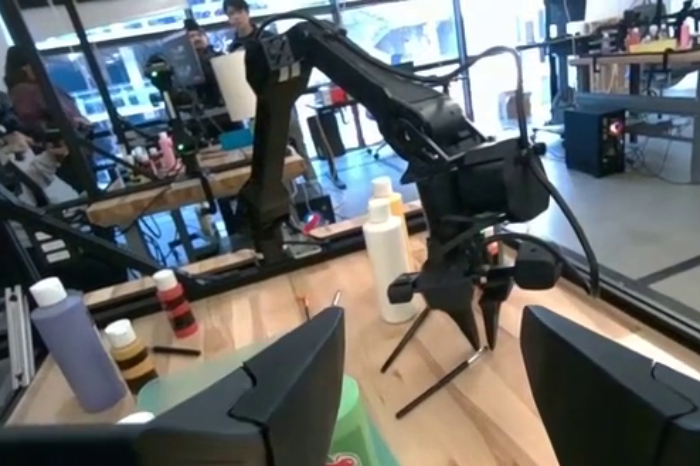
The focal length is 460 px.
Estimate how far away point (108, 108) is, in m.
2.336
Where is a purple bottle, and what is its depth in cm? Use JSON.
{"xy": [60, 317], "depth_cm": 49.5}
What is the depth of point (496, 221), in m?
0.438
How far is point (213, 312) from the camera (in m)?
0.731
